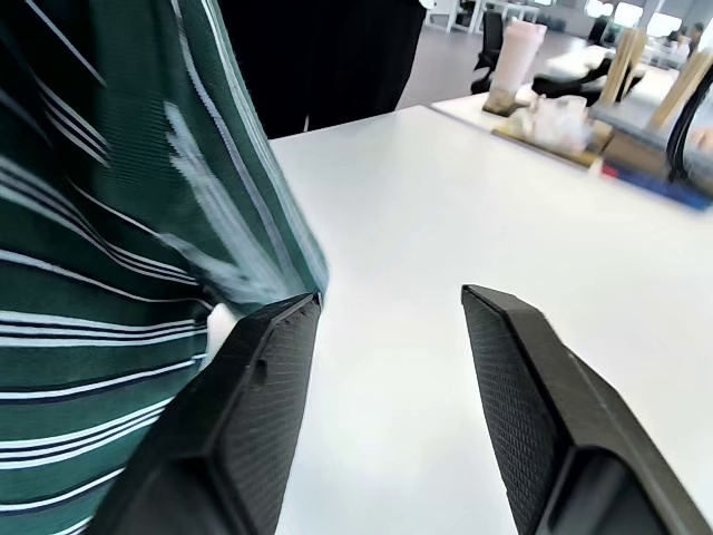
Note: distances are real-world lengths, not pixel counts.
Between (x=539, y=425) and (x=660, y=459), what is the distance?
0.018 metres

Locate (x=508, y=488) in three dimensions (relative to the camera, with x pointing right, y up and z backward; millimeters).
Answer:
(31, -43, -71)

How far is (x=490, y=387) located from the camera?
0.078m

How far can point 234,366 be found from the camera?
6.2 centimetres

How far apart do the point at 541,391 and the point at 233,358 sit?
5.6 cm

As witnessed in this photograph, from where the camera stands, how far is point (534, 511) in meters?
0.061

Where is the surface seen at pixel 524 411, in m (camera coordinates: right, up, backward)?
(0.030, -0.024, -0.063)

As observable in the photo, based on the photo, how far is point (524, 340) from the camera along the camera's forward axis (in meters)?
0.066

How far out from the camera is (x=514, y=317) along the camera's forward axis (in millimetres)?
72

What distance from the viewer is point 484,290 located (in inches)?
3.55

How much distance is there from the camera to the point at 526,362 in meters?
0.063

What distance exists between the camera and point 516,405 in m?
0.066

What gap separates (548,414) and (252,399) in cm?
5.0

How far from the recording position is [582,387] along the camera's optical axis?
59mm

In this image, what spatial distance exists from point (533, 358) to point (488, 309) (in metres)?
0.020

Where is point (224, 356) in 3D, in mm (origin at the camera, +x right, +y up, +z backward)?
(-27, -14, -65)
